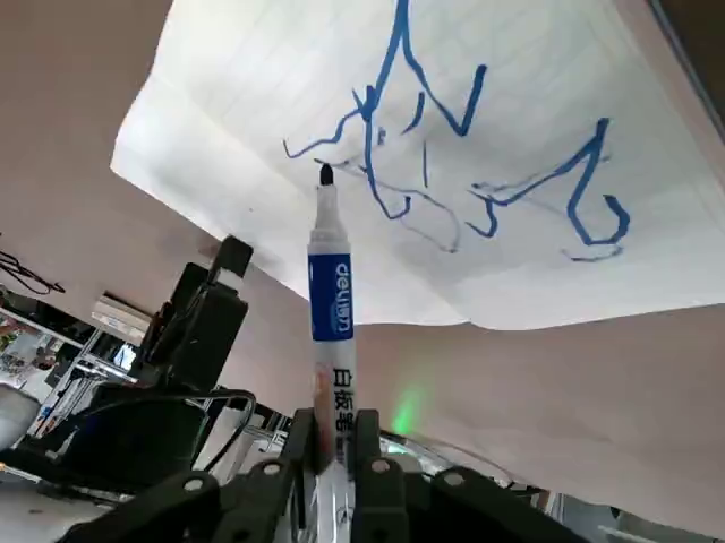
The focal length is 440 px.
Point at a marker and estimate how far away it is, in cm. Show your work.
Pixel: (329, 249)
Edges: (315, 354), (354, 352)
Span in the image = sqrt((354 - 315)^2 + (354 - 352)^2) = 39 px
Physical span ≈ 1.3 cm
Depth = focal length * physical span / span in the image = 440 * 1.3 / 39 = 14.7 cm
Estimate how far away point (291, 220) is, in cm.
24.2
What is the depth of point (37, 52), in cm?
21.6
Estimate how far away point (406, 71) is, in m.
0.13
